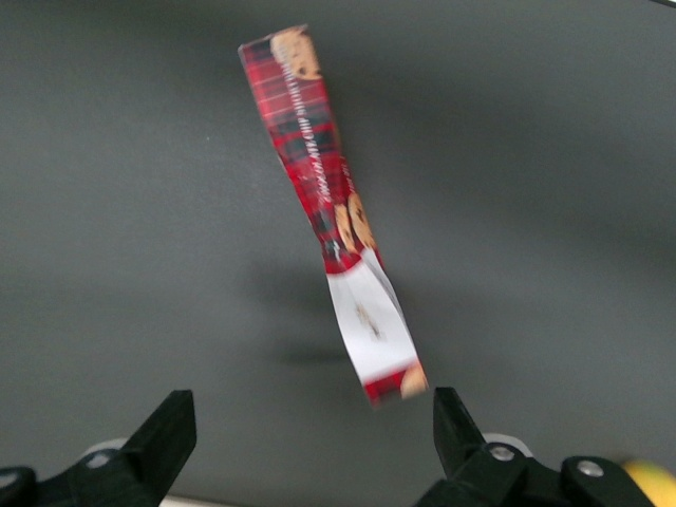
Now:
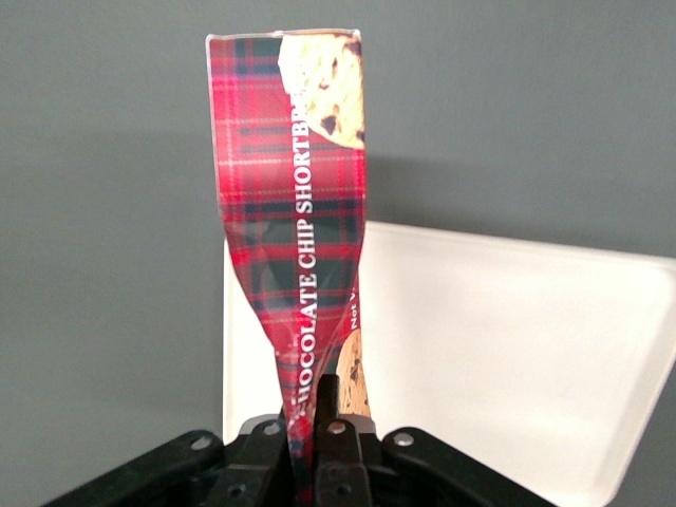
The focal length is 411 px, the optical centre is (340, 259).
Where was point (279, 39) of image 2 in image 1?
moved
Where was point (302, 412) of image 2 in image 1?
moved
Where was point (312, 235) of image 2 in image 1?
moved
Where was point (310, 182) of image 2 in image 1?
moved
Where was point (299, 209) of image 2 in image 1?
moved
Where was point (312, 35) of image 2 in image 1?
moved
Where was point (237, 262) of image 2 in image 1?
moved
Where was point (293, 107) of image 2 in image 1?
moved
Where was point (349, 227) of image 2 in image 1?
moved
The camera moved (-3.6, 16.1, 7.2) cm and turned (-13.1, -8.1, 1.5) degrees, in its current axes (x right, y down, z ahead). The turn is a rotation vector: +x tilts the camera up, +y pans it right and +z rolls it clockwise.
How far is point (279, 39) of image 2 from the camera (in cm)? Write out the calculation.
Same point in image 1: it moved, so can't triangulate
Depth by eye ~ 9.3 cm
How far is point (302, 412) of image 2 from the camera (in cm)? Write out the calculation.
Same point in image 1: it moved, so can't triangulate
Depth by eye ~ 10.7 cm
